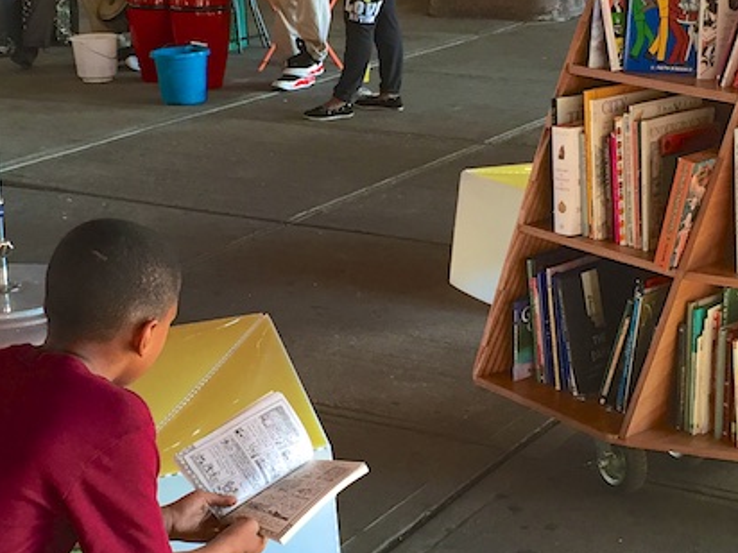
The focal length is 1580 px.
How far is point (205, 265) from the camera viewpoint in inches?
246

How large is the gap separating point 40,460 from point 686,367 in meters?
2.28

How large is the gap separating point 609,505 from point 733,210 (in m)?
0.86

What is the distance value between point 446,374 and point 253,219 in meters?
1.98

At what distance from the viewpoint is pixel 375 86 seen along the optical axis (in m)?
9.57

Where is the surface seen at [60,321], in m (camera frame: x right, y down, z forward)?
(-0.46, 0.07, 2.41)

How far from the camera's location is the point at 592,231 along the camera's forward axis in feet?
14.0

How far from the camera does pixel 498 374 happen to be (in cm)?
459

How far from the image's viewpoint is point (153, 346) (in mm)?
2457

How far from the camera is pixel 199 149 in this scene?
321 inches

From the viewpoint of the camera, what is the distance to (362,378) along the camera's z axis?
512 cm

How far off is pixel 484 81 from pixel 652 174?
5755 millimetres

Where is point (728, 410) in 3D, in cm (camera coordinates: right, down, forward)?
(94, 35, 411)

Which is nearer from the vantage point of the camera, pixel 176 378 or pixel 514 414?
pixel 176 378

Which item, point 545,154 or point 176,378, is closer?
point 176,378

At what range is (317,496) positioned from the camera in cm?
281

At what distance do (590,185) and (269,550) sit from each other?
1.43 m

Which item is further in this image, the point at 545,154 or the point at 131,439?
the point at 545,154

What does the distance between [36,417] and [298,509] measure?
67 centimetres

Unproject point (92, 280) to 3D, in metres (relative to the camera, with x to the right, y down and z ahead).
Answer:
(-0.41, 0.01, 2.38)

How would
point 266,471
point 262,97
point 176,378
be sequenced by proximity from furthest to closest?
point 262,97, point 176,378, point 266,471

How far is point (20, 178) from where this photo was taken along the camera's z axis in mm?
7707

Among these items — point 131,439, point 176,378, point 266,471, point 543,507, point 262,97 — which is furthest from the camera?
point 262,97
